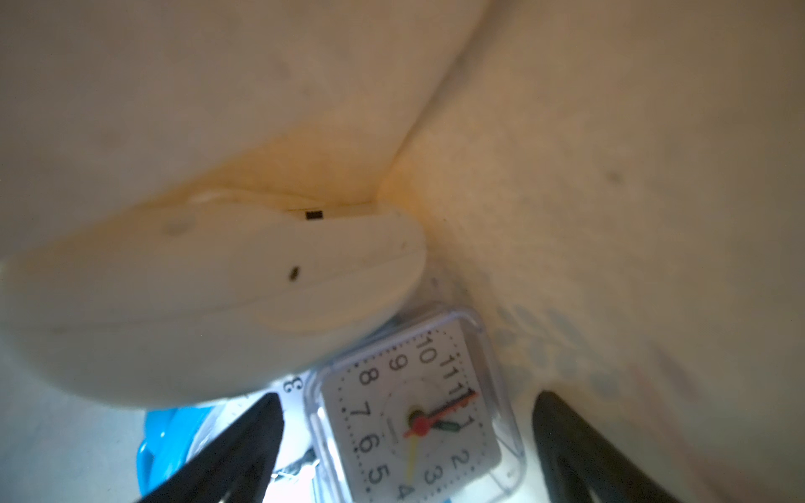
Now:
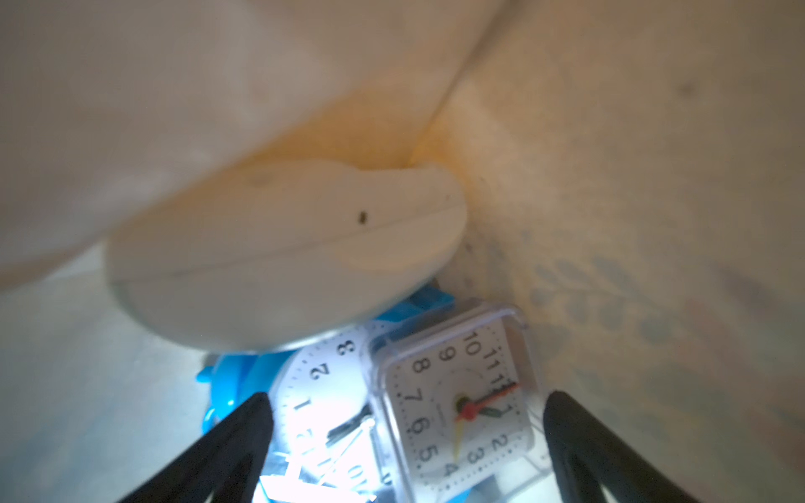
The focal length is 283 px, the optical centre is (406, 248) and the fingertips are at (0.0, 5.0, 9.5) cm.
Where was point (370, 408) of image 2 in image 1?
[314, 451]
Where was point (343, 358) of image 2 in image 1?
[289, 395]
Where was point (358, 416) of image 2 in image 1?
[297, 463]
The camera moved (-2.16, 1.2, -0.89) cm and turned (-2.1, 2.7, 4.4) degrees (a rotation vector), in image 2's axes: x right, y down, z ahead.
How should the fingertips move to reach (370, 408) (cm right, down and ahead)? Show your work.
Match in image 1: (314, 451)
Lens distortion: small
Corrected for the turn = (314, 451) rotated by (2.1, -2.7, -4.4) degrees = (317, 445)
Shift in x = 317 - 370 = -53 px
Pixels from centre = 317 - 406 = -89 px
Depth = (focal length * move right - pixels from centre * move ahead) / shift = (283 * (-2.16) - (-89) * (-0.89)) / (-53) = (-611.28 - 79.21) / (-53) = -690.49 / (-53) = 13.0 cm
Right of the camera ≈ -1.7 cm
Down from the camera ≈ 6.9 cm
From the fingertips = (right, down, depth) - fingertips = (-1.7, 6.9, 13.0) - (0.0, 5.0, 9.5) = (-1.7, 1.9, 3.5) cm
Between the fingers? no
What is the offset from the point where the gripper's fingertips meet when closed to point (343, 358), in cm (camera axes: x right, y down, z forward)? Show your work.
Match in image 1: (289, 395)
Lens distortion: small
Corrected for the turn = (289, 395) rotated by (2.1, -2.7, -4.4) degrees = (287, 394)
Shift in x = 287 - 343 = -56 px
Pixels from centre = 287 - 406 = -119 px
Depth = (focal length * move right - pixels from centre * move ahead) / shift = (283 * (-2.16) - (-119) * (-0.89)) / (-56) = (-611.28 - 105.91) / (-56) = -717.19 / (-56) = 12.8 cm
Right of the camera ≈ -2.9 cm
Down from the camera ≈ 4.7 cm
From the fingertips = (right, down, depth) - fingertips = (-2.9, 4.7, 12.8) - (0.0, 5.0, 9.5) = (-2.9, -0.3, 3.3) cm
Between the fingers? no
